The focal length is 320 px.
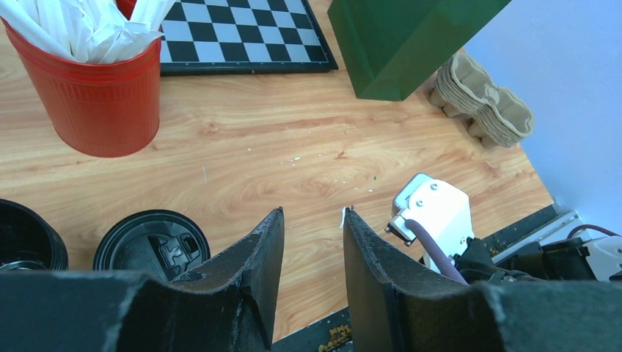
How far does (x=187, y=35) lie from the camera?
0.438 metres

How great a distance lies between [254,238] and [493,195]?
63.6 centimetres

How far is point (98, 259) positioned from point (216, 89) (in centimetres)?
27.2

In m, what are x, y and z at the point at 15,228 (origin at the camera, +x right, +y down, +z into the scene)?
(-0.206, 0.034, 0.215)

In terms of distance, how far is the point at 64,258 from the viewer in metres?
0.220

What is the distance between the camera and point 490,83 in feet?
2.073

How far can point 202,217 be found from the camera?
0.370 m

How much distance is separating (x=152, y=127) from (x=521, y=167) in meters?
0.735

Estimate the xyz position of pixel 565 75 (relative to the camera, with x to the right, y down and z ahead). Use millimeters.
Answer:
(544, -226, 686)

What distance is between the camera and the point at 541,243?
631 mm

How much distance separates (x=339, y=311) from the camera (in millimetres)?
412

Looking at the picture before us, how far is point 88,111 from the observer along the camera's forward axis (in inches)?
10.87

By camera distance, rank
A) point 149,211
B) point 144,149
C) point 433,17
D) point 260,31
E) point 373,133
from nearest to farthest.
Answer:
point 149,211 < point 144,149 < point 433,17 < point 260,31 < point 373,133

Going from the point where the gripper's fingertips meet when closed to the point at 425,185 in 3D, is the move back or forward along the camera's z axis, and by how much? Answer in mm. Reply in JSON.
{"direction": "forward", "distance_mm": 100}

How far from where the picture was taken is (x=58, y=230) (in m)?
0.307

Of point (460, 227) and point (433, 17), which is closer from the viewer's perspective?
point (460, 227)

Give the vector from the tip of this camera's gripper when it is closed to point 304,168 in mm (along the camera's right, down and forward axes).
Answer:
(-16, -33, 309)

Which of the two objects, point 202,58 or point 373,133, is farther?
point 373,133

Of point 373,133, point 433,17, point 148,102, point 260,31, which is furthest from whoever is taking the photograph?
point 373,133

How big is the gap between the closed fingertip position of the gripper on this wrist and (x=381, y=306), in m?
0.085

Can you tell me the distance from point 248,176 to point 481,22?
1.284 ft

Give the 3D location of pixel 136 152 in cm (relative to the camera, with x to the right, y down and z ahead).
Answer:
(-21.0, -3.2, 36.7)

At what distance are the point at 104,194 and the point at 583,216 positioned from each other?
915 millimetres

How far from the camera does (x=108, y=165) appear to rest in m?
0.349

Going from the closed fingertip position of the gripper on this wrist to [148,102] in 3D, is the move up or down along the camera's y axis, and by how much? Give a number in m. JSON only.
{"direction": "up", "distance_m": 0.094}

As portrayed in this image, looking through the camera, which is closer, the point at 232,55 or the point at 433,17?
the point at 433,17

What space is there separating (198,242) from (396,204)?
18.5 centimetres
